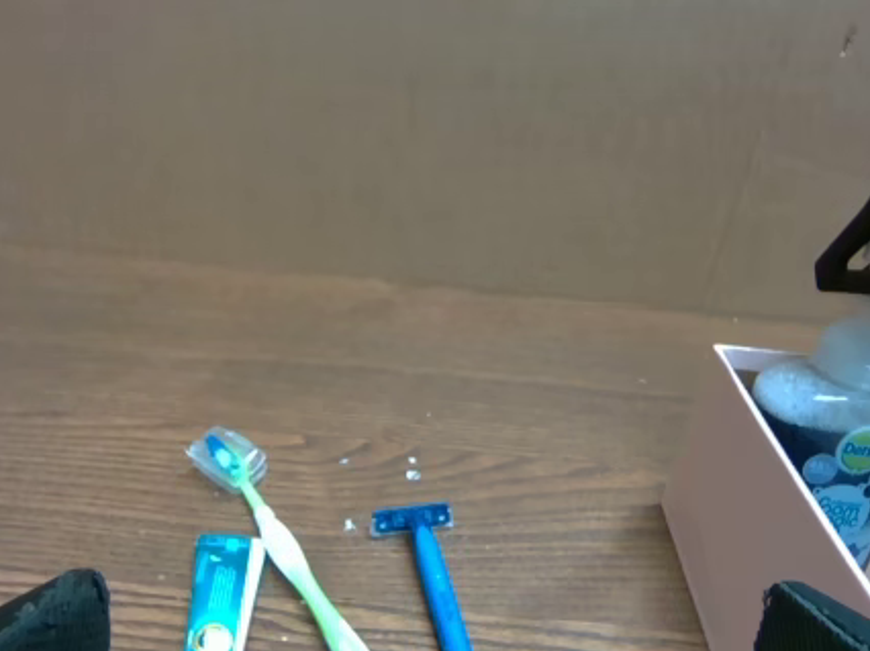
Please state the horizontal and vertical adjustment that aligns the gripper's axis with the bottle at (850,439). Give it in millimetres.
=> Right: 165 millimetres and down: 70 millimetres.
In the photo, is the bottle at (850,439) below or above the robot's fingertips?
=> Above.
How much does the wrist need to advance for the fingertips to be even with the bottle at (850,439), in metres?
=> Around 0.155 metres.
